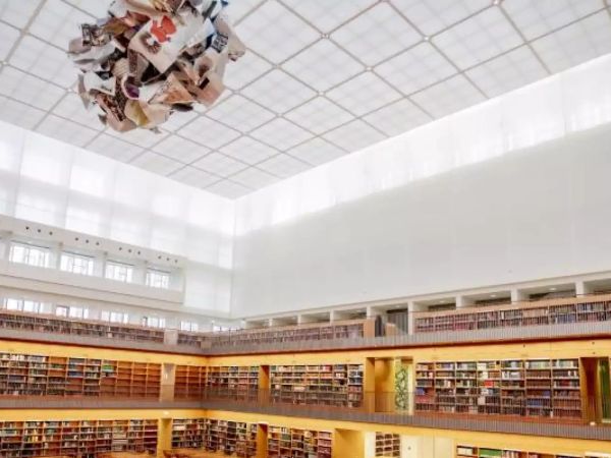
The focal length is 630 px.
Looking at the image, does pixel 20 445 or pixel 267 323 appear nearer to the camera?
pixel 20 445

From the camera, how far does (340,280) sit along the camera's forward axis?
2289cm

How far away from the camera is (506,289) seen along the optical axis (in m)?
18.6

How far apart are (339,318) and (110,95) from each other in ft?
55.8

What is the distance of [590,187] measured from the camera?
17.3 meters

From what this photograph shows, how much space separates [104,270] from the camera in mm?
23820

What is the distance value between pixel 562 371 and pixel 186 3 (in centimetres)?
1124

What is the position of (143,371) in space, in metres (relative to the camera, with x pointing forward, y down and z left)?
(20.69, 4.81, 5.46)

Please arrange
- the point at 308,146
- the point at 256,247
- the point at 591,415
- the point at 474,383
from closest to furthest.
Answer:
1. the point at 591,415
2. the point at 474,383
3. the point at 308,146
4. the point at 256,247

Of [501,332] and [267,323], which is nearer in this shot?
[501,332]

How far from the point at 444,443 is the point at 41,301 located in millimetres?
14575

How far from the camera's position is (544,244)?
1785cm

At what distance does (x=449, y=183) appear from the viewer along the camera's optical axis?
807 inches

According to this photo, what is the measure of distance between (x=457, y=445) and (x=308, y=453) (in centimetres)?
490

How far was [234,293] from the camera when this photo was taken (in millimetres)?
27608

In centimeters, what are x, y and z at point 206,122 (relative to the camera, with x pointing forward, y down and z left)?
(2103, -360, 337)

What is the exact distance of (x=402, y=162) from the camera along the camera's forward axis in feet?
72.4

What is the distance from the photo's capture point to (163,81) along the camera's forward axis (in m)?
7.42

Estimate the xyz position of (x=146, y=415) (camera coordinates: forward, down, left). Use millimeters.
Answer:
(19638, 5965, 5083)

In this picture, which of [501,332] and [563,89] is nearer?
[501,332]

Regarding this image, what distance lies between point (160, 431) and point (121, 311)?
5924mm

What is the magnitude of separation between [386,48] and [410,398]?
375 inches

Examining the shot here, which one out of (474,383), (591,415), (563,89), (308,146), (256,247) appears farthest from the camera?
(256,247)
